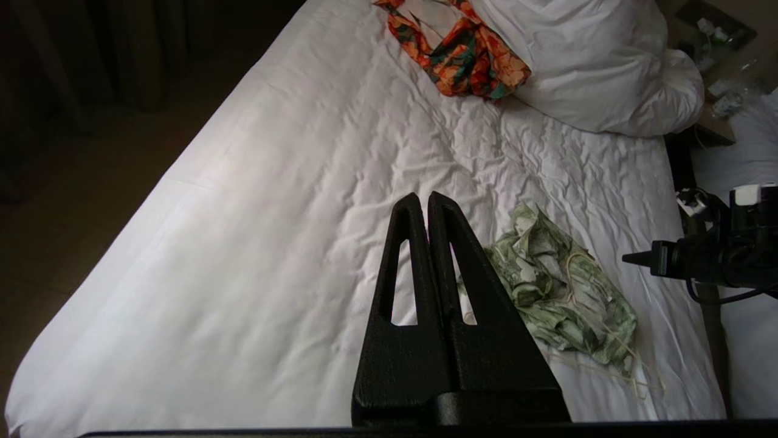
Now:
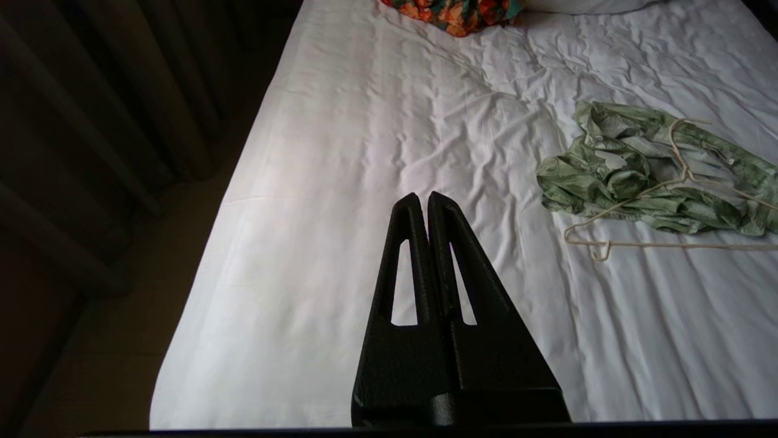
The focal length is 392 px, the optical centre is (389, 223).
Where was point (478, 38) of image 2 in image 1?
[460, 102]
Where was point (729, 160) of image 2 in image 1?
[608, 297]
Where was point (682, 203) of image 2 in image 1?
[561, 321]
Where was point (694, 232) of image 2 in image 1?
[561, 349]
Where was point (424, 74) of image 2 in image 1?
[401, 120]
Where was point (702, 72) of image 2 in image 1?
[619, 210]
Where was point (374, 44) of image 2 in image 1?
[367, 69]
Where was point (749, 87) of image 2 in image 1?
[644, 237]
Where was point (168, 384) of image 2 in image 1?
[45, 356]
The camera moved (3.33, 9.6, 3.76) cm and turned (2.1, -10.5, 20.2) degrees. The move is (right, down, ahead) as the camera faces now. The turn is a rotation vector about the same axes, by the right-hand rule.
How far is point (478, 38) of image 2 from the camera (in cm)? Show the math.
In image 1: (460, 102)
Lens distortion: small
Corrected for the turn = (460, 102) rotated by (-2.1, 10.5, -20.2) degrees = (489, 83)
Disparity in y = 83 - 38 = 45 px
Pixels from centre = 83 - 223 = -140 px
Depth = (focal length * move down - pixels from centre * move ahead) / disparity = (392 * 9.6 - (-140) * 3.76) / 45 = (3763.2 - (-526.4)) / 45 = 4289.6 / 45 = 95.3 cm
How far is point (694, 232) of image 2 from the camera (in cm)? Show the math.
In image 1: (561, 349)
Lens distortion: small
Corrected for the turn = (561, 349) rotated by (-2.1, 10.5, -20.2) degrees = (698, 291)
Disparity in y = 291 - 232 = 59 px
Pixels from centre = 291 - 223 = 68 px
Depth = (focal length * move down - pixels from centre * move ahead) / disparity = (392 * 9.6 - 68 * 3.76) / 59 = (3763.2 - 255.68) / 59 = 3507.52 / 59 = 59.4 cm
